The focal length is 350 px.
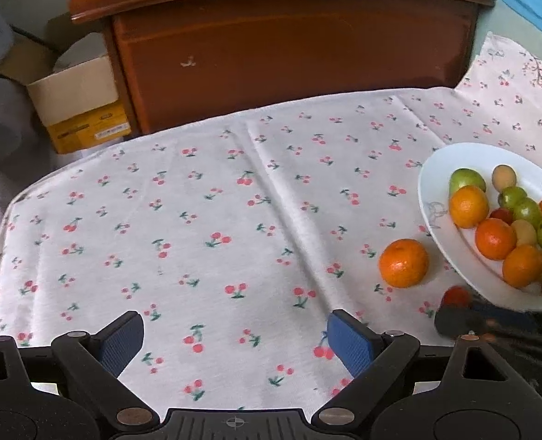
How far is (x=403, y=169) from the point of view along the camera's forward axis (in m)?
0.298

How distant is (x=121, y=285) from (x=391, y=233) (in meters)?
0.198

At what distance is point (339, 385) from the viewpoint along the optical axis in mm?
174

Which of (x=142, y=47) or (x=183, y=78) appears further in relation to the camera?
(x=183, y=78)

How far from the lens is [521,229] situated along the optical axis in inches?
8.44

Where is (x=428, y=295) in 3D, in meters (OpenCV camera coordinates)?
(0.107, 0.049, 0.212)

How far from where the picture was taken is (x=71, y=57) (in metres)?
0.487

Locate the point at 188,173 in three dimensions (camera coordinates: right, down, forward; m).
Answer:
(-0.072, -0.041, 0.295)

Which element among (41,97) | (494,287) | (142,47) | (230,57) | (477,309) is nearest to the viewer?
(477,309)

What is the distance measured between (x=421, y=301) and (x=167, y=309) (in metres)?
0.166

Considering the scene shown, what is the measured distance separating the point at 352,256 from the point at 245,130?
0.562ft

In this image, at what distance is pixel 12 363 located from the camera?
0.218ft

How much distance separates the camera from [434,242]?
9.51 inches

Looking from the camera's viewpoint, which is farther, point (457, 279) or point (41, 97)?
point (41, 97)

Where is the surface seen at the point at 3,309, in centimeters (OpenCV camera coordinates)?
(-20.2, 6.8, 19.8)

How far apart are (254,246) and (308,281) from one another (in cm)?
4.7

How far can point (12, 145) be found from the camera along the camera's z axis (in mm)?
374

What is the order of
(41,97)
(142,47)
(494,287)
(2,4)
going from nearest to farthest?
(494,287), (142,47), (41,97), (2,4)

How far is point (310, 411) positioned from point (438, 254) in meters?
0.145

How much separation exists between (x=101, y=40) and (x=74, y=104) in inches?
7.03

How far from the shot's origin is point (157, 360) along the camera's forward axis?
7.22 inches

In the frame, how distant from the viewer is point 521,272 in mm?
189
